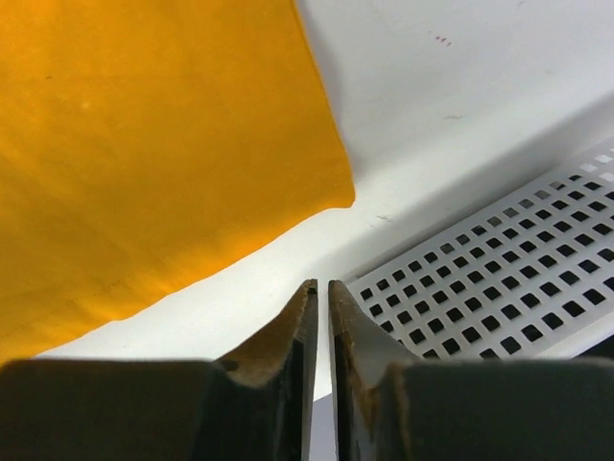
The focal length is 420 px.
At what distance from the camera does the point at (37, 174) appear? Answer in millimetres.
146
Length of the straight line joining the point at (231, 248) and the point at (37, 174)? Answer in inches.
3
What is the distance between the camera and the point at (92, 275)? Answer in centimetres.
18
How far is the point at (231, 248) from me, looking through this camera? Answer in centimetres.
20
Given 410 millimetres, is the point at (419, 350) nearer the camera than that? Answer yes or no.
yes
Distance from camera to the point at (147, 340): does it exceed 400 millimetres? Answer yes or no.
no
